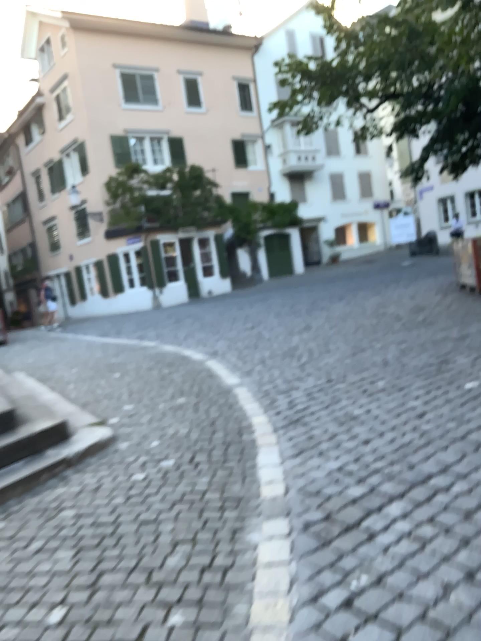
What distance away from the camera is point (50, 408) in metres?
4.47

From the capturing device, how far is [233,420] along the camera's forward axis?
4.37 meters

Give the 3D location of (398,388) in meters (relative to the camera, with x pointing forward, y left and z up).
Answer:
(4.59, -1.35, -0.63)

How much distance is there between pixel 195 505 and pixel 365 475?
0.95 m

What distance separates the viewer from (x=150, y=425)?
4402mm

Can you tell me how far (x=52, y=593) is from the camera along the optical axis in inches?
88.0

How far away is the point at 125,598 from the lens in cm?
215

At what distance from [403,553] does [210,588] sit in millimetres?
797

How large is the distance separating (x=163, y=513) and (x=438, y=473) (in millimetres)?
1475

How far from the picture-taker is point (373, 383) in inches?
191

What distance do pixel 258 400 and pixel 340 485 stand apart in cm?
201

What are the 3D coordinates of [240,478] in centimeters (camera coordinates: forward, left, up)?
(321, -1, -98)

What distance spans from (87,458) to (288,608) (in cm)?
220

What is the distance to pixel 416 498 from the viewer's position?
2.64m

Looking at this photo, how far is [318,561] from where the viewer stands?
88.4 inches

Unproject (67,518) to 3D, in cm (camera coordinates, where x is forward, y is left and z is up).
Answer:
(290, 92, -110)

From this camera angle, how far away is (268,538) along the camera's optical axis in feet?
8.13
